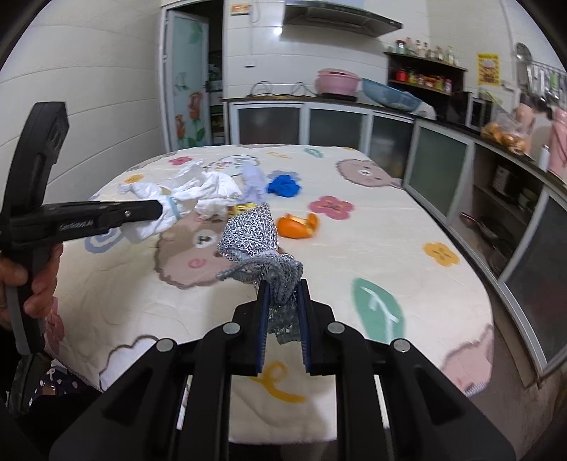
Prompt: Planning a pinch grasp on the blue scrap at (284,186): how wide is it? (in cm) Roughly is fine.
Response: About 6 cm

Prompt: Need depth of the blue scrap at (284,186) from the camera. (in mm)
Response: About 414 mm

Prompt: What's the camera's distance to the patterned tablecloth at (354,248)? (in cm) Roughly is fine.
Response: About 30 cm

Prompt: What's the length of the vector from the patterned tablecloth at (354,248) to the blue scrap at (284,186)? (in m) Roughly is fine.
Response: About 0.19 m

